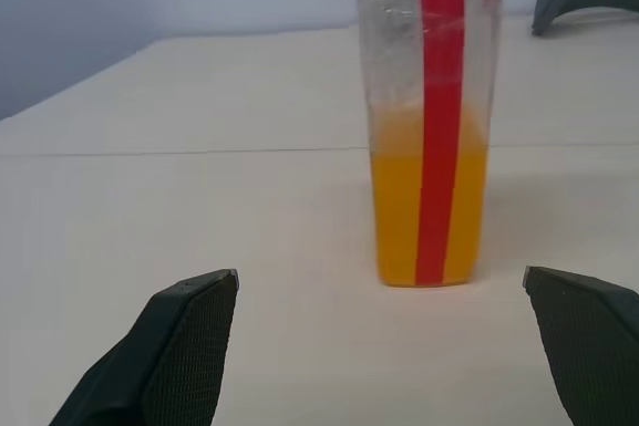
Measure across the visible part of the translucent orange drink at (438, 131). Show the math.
Real size ≈ 4.0 cm
Endpoints: (370, 131), (487, 131)
Apparent size = 487 − 370 = 117 px
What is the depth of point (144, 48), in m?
0.641
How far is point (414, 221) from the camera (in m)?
0.167
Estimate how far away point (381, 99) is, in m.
0.144
